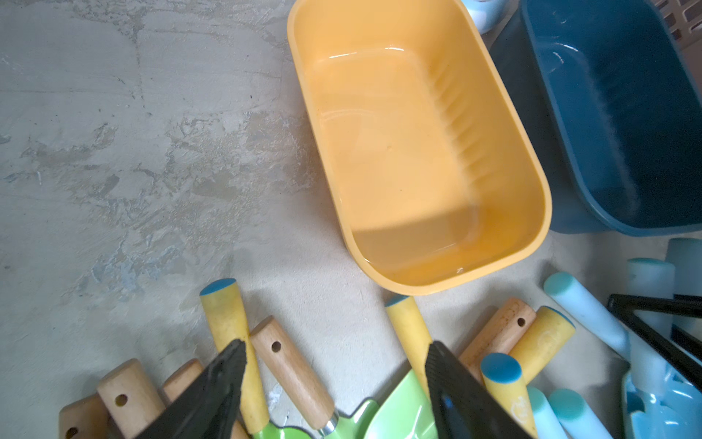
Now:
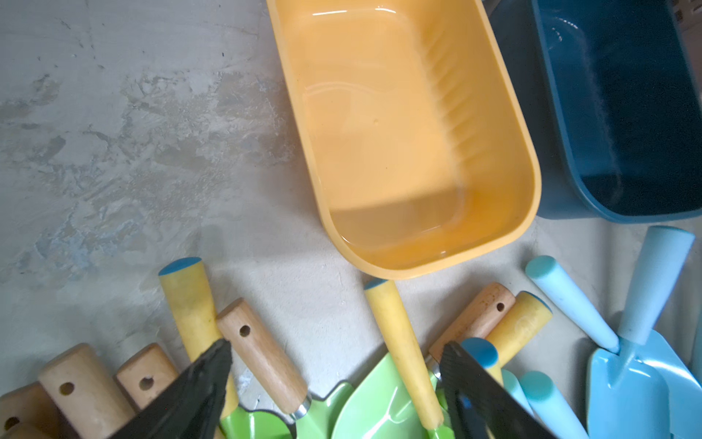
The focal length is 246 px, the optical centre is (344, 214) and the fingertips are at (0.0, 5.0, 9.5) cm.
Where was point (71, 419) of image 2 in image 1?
[123, 429]
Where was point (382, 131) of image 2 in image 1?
[396, 156]
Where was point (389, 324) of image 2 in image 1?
[410, 340]
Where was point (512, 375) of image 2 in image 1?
[540, 393]
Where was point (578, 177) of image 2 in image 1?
[587, 191]
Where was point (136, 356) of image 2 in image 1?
[180, 370]
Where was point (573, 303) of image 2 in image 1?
[596, 319]
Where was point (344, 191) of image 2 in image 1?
[364, 213]
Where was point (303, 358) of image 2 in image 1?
[329, 375]
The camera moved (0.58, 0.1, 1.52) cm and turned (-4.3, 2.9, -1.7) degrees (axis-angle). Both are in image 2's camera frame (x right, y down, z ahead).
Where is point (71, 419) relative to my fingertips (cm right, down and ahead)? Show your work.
Match in image 1: (123, 429)
Lens distortion: small
Without the rotation = (123, 429) rotated by (4.3, -2.9, 1.7) degrees = (108, 401)
Parallax in x = 108 − 71 = 37 px
Pixels from centre = 108 − 344 = -236 px
Depth = (focal length × move right − pixels from centre × move ahead) ÷ parallax = (246 × 0.58 − (-236) × 1.52) ÷ 37 = (142.68 − (-358.72)) ÷ 37 = 501.4 ÷ 37 = 13.6 cm
Right of the camera ≈ -15.1 cm
Down from the camera ≈ 10.6 cm
From the fingertips = (right, down, depth) − fingertips = (-15.1, 10.6, 13.6) − (0.0, 5.0, 9.5) = (-15.1, 5.6, 4.1) cm
Would closing now pinch that exact spot? no
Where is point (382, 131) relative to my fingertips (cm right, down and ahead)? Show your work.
Match in image 1: (396, 156)
Lens distortion: small
Without the rotation = (396, 156) rotated by (4.3, -2.9, 1.7) degrees = (386, 138)
Parallax in y = 138 − 131 = 7 px, too small to triangulate
Depth by eye ≈ 22.3 cm
Right of the camera ≈ 3.5 cm
Down from the camera ≈ -7.1 cm
From the fingertips = (right, down, depth) − fingertips = (3.5, -7.1, 22.3) − (0.0, 5.0, 9.5) = (3.5, -12.1, 12.8) cm
Would closing now pinch that exact spot? no
